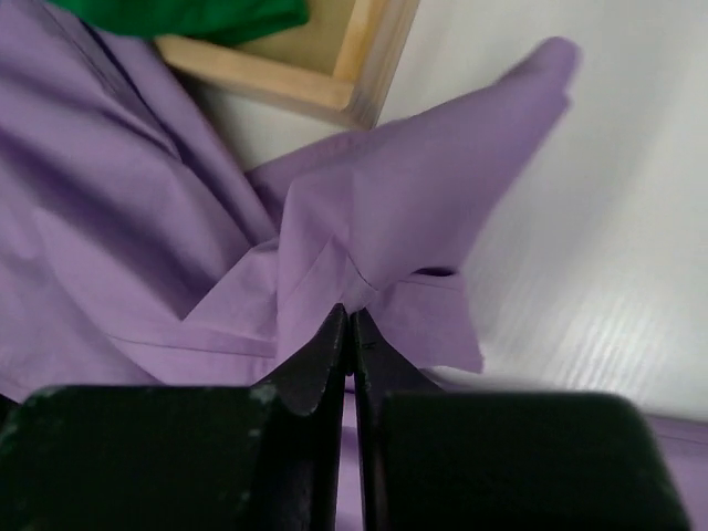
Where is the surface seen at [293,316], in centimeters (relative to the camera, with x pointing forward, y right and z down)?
(20.5, -2.9, 2.5)

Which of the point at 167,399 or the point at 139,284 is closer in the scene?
the point at 167,399

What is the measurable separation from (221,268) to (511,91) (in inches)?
7.15

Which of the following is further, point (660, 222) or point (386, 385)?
point (660, 222)

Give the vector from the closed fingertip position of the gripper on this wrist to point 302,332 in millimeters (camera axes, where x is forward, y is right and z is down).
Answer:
(55, -22, 14)

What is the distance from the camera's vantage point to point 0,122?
0.25 metres

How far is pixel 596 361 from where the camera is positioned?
0.24 m

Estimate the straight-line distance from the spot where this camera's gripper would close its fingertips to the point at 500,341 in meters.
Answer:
0.14

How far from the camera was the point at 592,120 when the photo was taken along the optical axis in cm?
23.8

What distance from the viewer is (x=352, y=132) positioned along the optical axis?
27.0 cm

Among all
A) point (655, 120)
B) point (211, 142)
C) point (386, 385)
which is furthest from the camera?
point (211, 142)

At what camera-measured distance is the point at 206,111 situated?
30.8cm

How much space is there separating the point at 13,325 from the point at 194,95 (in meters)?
0.24

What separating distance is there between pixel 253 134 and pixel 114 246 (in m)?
0.12

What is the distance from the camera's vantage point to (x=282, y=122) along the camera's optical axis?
292 mm

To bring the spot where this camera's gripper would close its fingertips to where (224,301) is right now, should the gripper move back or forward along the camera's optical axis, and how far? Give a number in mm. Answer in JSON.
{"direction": "forward", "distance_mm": 95}

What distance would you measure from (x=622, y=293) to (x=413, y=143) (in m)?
0.15

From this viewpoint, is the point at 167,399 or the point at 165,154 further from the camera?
the point at 165,154

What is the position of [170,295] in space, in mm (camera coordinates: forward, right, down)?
(254, -109, 18)

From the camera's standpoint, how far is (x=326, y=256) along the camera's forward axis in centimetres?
19.8

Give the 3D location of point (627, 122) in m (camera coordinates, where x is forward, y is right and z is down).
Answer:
(0.233, 0.148, -0.077)

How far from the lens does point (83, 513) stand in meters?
0.03

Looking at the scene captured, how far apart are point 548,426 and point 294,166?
269 millimetres

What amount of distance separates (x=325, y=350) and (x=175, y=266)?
7.39 inches

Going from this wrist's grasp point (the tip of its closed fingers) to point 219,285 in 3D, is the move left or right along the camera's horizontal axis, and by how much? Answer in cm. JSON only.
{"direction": "left", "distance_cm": 7.4}

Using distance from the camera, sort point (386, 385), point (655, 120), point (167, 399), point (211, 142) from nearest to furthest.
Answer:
point (167, 399), point (386, 385), point (655, 120), point (211, 142)

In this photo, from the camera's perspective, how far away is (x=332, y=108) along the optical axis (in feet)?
0.78
